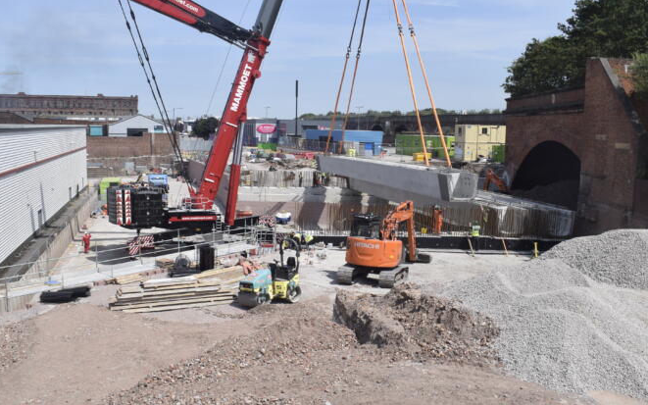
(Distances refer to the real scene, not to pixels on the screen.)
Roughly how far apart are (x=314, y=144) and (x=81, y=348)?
6708cm

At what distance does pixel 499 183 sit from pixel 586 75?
41.2ft

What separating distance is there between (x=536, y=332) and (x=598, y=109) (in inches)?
848

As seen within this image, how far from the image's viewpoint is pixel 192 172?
187ft

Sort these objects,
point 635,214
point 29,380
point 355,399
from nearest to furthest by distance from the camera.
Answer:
point 355,399
point 29,380
point 635,214

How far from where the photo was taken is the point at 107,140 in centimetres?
7067

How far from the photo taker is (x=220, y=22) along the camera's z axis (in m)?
24.5

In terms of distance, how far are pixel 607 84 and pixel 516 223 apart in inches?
330

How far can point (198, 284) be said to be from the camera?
1932 cm

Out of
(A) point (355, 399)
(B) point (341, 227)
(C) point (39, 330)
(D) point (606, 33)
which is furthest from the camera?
(D) point (606, 33)

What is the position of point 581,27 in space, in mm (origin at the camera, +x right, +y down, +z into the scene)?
(23554, -15927, 52593)

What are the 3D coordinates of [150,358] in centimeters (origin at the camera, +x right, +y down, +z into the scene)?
(-411, 370, 1375)

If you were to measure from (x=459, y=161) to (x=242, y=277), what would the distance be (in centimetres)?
3850

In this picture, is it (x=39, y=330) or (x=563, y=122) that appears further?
(x=563, y=122)

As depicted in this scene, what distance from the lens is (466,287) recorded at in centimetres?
1644

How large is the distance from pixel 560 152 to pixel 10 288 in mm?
36066

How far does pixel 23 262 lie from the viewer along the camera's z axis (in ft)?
71.3

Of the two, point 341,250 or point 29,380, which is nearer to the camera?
point 29,380

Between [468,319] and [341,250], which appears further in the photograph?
[341,250]

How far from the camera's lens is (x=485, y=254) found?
2804 cm

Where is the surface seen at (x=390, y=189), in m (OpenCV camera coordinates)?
(3.91, -0.74, 33.77)

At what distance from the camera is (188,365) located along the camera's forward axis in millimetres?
12327

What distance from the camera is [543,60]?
54.1 metres
